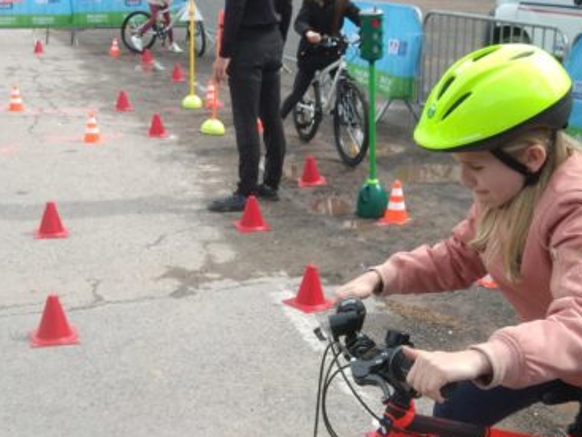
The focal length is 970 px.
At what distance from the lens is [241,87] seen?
738cm

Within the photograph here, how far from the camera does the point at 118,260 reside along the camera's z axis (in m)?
6.40

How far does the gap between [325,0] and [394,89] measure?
192 centimetres

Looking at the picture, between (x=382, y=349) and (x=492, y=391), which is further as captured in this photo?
(x=492, y=391)

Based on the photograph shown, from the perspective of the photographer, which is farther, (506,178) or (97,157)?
(97,157)

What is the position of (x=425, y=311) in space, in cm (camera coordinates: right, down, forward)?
(76, 52, 553)

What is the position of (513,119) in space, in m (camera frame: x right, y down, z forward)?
(0.49, -0.22, 2.16)

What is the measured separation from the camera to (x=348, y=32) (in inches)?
451

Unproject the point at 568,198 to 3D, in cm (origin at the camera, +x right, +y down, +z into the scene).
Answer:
(61, -4, 217)

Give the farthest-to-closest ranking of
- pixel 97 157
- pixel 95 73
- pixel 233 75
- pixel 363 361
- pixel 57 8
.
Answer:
pixel 57 8 → pixel 95 73 → pixel 97 157 → pixel 233 75 → pixel 363 361

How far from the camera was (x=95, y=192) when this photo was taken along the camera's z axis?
8123 mm

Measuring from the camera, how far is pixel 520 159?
7.37 ft

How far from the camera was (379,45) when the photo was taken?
7167mm

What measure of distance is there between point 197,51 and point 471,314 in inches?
509

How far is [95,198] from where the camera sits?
793cm

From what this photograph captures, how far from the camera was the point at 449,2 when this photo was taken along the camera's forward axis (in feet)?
107

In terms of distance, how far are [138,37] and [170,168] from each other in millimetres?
9179

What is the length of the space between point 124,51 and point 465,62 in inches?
657

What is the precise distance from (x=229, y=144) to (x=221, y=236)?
3.27 metres

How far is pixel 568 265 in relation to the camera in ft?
7.01

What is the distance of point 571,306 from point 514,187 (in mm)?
356

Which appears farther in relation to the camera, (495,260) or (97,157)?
(97,157)

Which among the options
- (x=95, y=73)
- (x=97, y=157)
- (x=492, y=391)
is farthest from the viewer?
(x=95, y=73)
